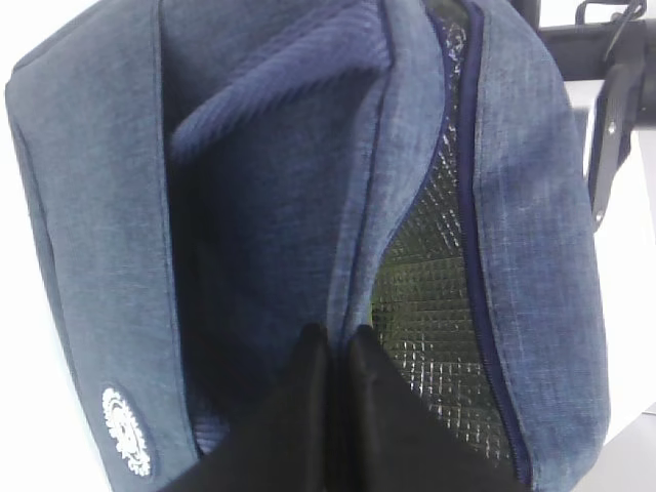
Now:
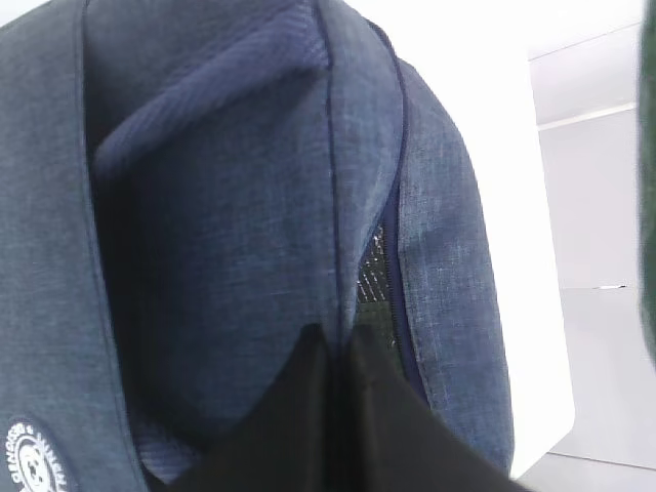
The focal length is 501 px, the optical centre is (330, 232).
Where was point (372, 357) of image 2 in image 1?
on the gripper
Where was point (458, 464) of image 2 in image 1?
on the gripper
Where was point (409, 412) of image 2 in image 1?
on the gripper
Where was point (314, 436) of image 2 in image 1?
on the gripper
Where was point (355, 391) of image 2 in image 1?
on the gripper
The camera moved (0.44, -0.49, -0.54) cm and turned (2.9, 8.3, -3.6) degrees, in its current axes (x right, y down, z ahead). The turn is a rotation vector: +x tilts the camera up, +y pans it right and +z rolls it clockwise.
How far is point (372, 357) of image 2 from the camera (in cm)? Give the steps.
In image 1: it moves with the camera, so can't triangulate
Estimated depth ~ 10.1 cm
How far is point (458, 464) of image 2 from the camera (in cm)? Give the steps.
In image 1: it moves with the camera, so can't triangulate
Estimated depth ~ 6.7 cm
